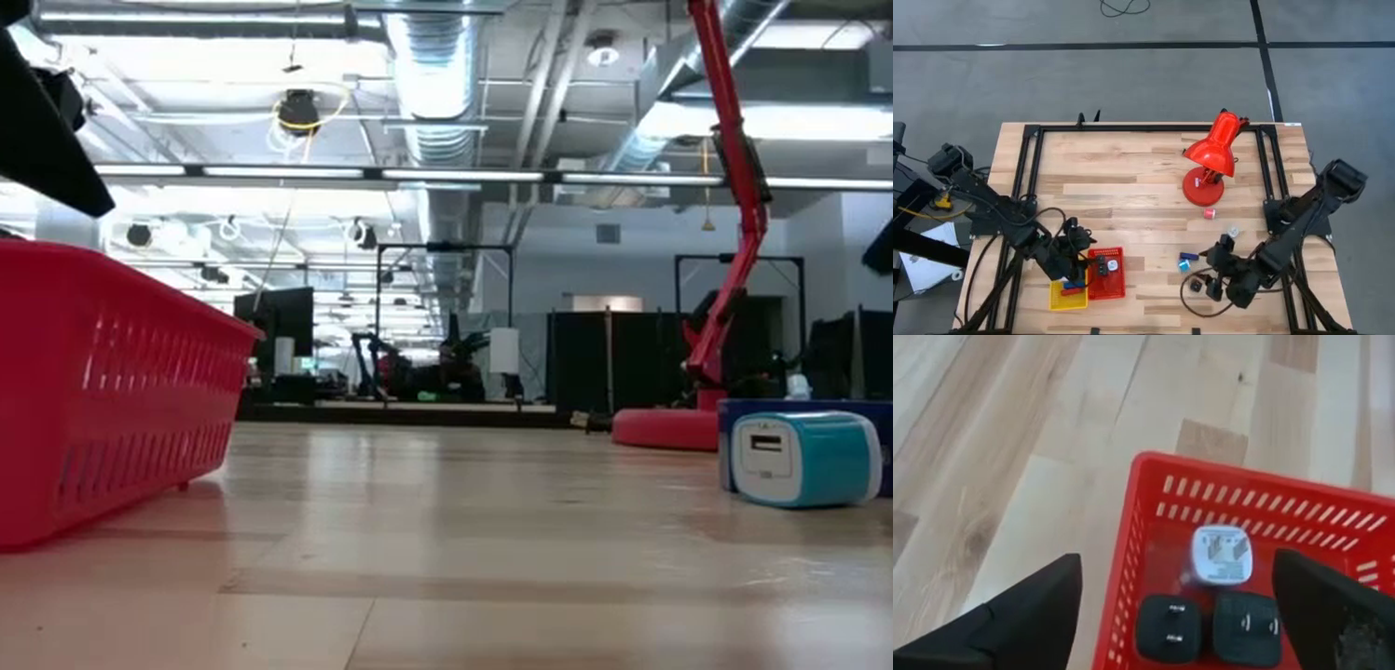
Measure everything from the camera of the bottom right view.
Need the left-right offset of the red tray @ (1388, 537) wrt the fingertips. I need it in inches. right by 4.6 in
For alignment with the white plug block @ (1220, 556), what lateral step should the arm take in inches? right by 1.0 in
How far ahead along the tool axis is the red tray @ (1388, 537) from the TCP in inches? ~3.6 in
